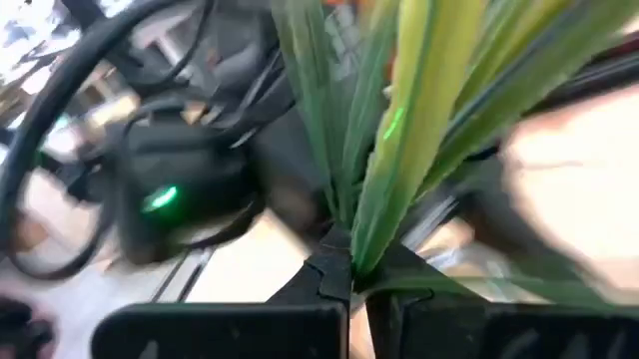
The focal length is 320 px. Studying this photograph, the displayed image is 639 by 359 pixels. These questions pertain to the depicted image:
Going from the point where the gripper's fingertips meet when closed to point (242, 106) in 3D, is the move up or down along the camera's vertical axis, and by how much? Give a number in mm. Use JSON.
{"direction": "up", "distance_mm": 57}

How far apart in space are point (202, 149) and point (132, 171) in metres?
0.032

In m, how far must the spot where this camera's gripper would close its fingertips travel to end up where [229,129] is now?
0.093

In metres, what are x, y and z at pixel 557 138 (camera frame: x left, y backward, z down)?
(-0.198, -0.267, -0.037)

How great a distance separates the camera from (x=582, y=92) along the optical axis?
28.7 cm

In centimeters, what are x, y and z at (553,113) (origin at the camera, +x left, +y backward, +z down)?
(-21.3, -29.3, -6.3)

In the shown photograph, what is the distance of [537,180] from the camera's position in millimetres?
245

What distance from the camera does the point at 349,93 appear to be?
0.375 ft

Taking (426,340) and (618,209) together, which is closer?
(426,340)

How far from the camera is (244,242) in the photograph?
393mm

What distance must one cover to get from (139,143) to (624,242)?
264mm

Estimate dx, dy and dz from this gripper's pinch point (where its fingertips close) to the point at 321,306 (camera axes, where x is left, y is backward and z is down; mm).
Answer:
(10, 74, -5)

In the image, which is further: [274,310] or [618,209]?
[618,209]

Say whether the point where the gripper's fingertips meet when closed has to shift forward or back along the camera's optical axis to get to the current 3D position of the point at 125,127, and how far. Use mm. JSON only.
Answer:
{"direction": "forward", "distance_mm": 36}

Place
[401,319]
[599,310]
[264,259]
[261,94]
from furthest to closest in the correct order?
[264,259] → [261,94] → [401,319] → [599,310]

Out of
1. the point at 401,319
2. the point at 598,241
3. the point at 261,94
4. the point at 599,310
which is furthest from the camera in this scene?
the point at 598,241

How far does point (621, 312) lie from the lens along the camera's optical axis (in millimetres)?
35

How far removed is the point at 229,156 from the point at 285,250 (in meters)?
0.196

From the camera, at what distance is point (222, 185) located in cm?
16.1

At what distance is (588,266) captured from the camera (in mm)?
183

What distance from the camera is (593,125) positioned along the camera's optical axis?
0.848 feet

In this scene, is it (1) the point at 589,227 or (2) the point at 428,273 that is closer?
(2) the point at 428,273

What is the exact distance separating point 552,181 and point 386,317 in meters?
0.232

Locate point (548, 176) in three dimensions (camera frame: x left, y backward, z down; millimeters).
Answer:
(-174, -244, -4)

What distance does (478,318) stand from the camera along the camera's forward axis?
36 mm

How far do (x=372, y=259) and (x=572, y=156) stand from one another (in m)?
0.249

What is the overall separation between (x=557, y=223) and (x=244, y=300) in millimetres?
266
